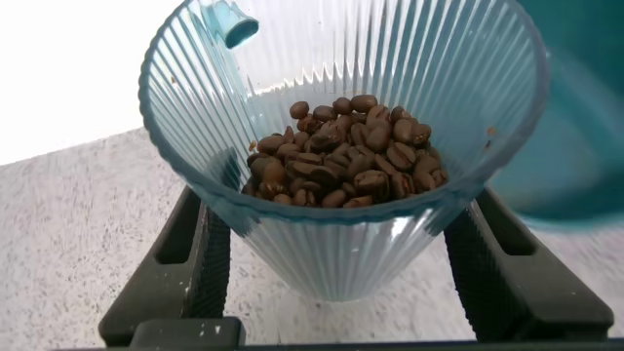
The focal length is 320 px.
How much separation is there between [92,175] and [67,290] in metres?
0.135

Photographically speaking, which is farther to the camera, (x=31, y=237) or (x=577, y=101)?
(x=31, y=237)

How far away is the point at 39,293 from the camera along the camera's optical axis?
0.327m

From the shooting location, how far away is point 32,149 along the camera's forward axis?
16.18 inches

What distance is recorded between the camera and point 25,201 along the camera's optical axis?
38.9cm

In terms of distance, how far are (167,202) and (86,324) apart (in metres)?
0.136

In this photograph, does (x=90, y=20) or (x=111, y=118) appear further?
(x=111, y=118)

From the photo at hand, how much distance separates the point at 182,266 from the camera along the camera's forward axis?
0.254 ft

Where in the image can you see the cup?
[341, 243]

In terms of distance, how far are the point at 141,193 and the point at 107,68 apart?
137 millimetres

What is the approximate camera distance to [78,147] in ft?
1.343

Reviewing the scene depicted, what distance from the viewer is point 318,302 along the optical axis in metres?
0.262

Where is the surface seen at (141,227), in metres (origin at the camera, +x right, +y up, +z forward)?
(-0.175, -0.057, 0.335)

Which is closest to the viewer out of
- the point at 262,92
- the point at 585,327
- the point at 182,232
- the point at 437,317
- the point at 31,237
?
the point at 585,327

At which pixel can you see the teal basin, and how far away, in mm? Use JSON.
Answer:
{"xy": [575, 116], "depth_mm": 274}

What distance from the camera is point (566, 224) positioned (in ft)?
0.568

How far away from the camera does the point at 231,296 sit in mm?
282

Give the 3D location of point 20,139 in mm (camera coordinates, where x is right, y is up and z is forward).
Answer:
(-360, 44, 394)
